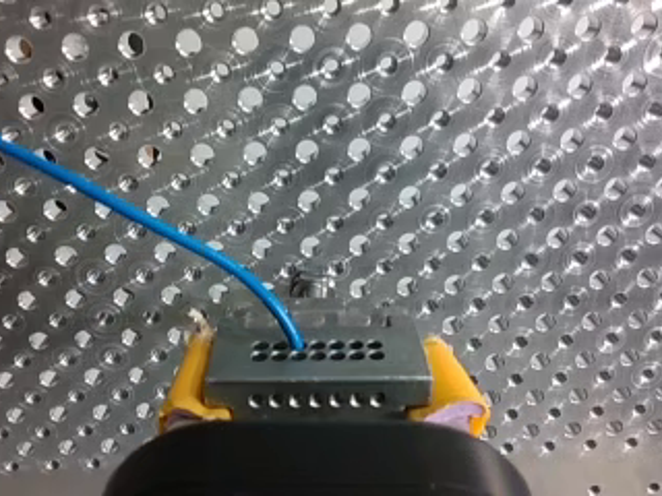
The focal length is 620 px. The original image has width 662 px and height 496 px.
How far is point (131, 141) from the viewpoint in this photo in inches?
9.23

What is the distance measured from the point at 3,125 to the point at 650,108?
240 millimetres

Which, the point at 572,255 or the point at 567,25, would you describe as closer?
the point at 567,25

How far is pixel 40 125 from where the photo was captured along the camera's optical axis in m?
0.230

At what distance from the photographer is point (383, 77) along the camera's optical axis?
0.229 m

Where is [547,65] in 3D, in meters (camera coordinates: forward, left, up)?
(0.230, -0.078, 0.066)

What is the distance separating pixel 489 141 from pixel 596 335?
0.104 meters

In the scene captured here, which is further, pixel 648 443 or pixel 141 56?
pixel 648 443

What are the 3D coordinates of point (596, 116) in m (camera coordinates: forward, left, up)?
(0.238, -0.099, 0.049)

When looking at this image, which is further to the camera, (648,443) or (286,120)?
(648,443)

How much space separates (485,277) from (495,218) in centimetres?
2.7

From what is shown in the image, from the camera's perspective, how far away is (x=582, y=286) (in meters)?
0.268

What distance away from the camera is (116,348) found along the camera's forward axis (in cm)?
27.1

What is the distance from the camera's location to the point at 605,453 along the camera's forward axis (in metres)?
0.306

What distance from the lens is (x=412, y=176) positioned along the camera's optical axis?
0.245 m

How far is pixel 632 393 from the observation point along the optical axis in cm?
29.2

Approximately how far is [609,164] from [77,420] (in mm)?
255
